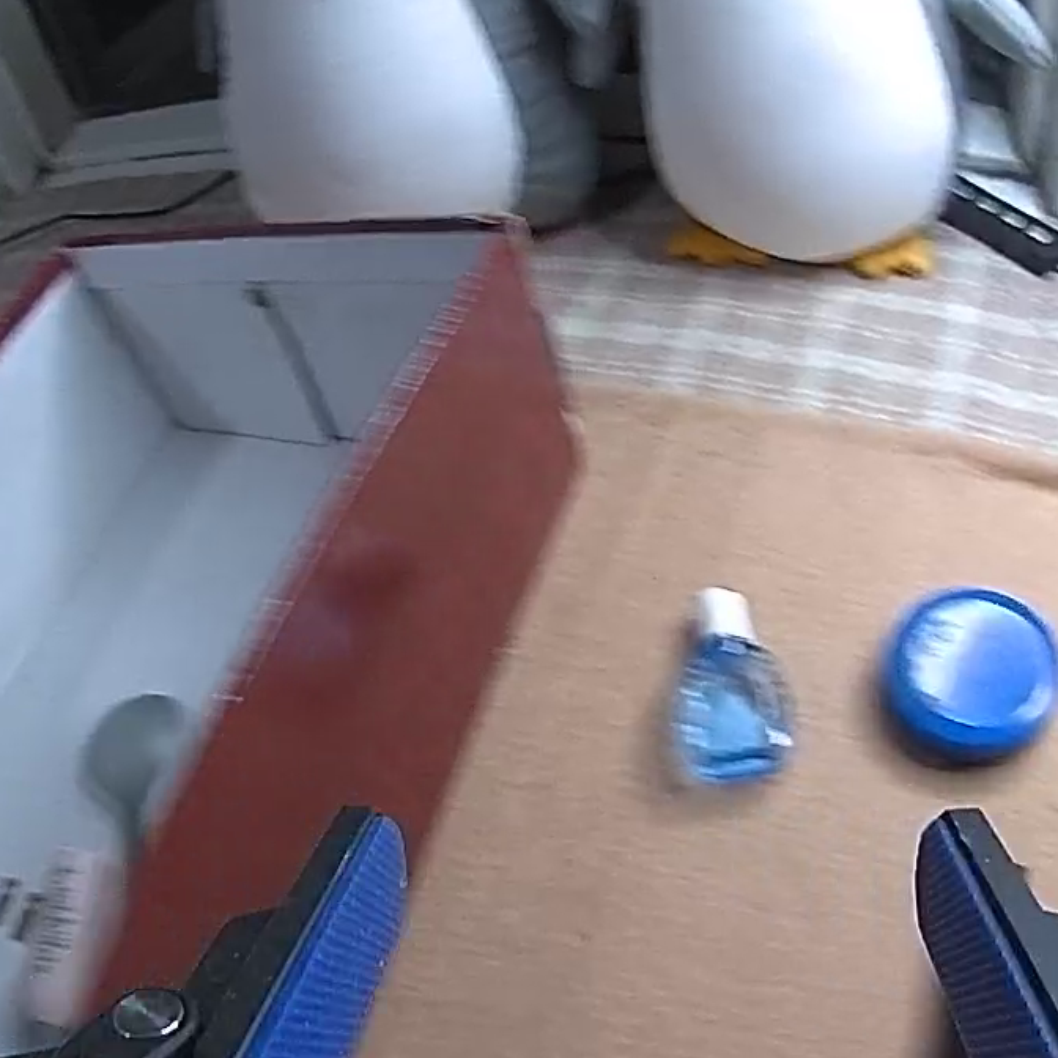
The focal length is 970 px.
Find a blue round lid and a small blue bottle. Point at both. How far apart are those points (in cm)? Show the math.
Blue round lid: at (970, 674), depth ≈ 25.2 cm
Small blue bottle: at (734, 702), depth ≈ 25.9 cm
Offset in the image plane ≈ 6.4 cm
Depth offset = 25.9 - 25.2 = 0.7 cm
Total distance = √(offset in the image plane² + depth offset²) = √(6.4² + 0.7²) = 6.4 cm
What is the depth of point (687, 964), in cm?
23.0
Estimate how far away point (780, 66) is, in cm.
30.3
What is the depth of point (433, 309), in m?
0.282
